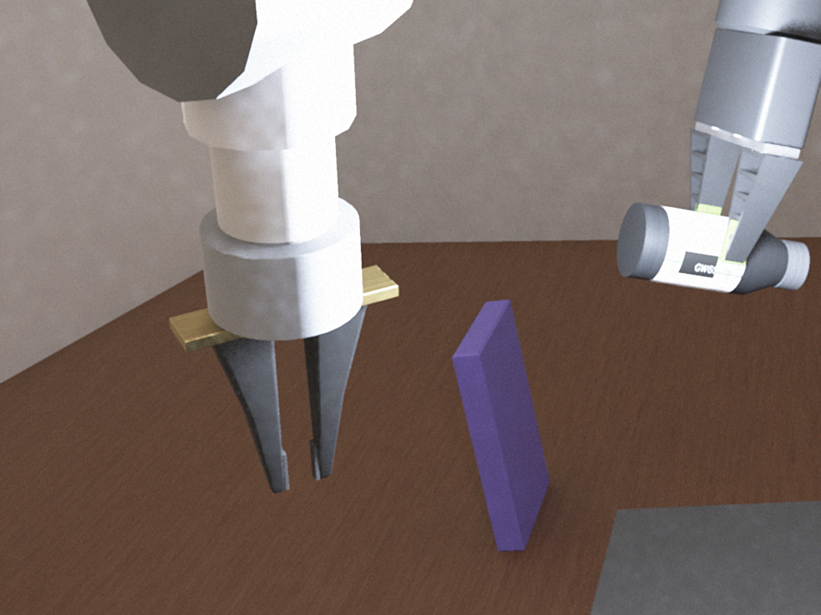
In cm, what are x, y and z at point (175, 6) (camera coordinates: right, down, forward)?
(-8.6, -11.1, 45.4)

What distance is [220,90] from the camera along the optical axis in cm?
45.8

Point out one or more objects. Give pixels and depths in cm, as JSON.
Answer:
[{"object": "bottle", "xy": [697, 251], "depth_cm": 72.6}]

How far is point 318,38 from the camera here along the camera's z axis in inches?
18.67

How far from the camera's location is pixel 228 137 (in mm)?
492

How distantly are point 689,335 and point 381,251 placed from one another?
4.836 ft

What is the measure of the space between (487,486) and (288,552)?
1.543ft

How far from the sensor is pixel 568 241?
3.841 meters

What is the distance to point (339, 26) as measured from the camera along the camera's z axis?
0.481 metres

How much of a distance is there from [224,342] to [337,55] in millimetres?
139

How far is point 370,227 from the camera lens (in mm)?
4292

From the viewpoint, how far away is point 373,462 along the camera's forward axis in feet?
8.947

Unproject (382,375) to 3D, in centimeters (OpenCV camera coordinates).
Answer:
(-7.3, 17.6, 317.6)

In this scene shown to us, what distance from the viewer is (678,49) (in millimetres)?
3389

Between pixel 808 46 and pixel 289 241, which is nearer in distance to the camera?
pixel 289 241

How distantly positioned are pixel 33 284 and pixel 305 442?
56.56 inches

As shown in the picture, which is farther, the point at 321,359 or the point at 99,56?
the point at 99,56

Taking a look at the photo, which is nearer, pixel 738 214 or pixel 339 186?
pixel 738 214
